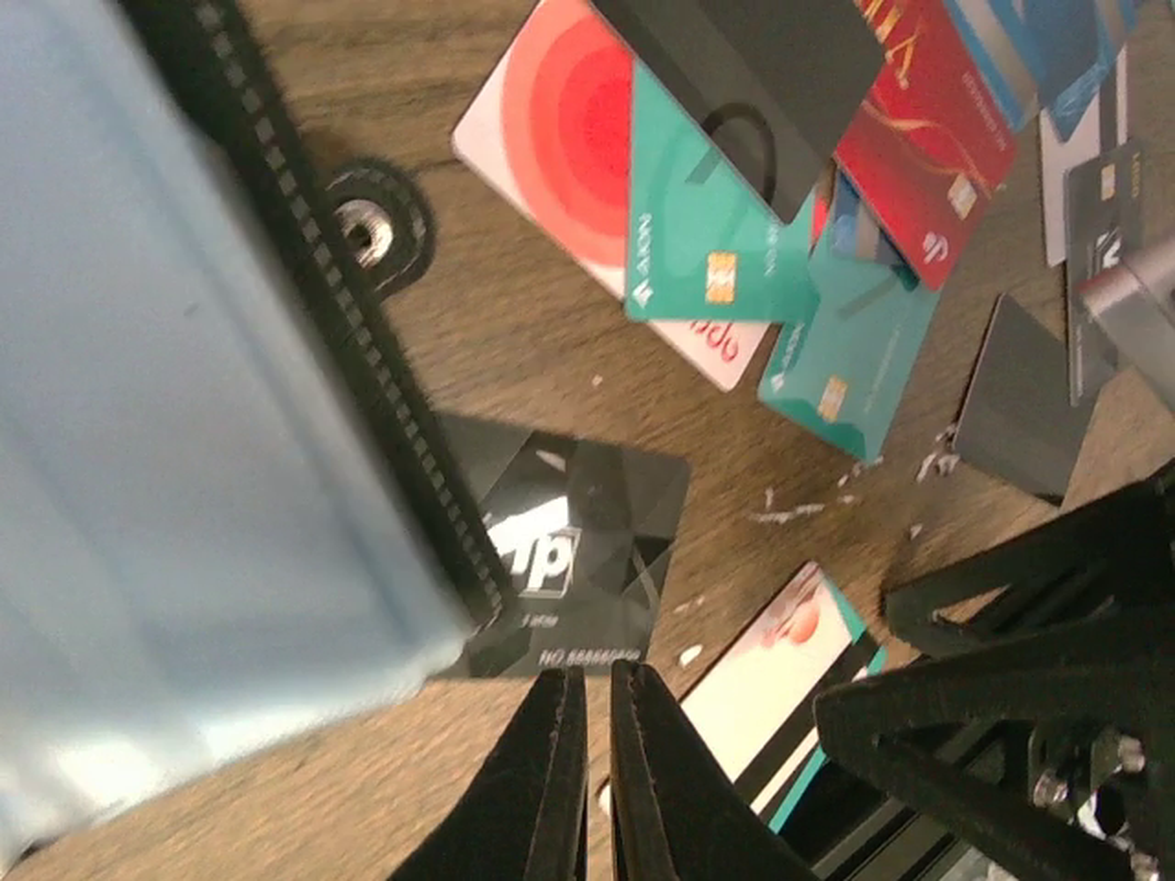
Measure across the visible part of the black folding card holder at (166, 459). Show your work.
Physical size ≈ 9.7 cm
Opposite edges: (256, 46), (256, 749)
Apparent size = 749 − 46 = 703 px
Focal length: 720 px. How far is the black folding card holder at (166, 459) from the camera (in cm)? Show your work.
Distance from the camera = focal length × physical size / apparent size = 720 × 9.7 / 703 = 9.9 cm
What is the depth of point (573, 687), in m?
0.085
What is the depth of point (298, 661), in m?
0.106
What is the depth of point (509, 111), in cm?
13.2
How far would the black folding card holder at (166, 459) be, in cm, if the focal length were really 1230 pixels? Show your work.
Distance from the camera = focal length × physical size / apparent size = 1230 × 9.7 / 703 = 17.0 cm
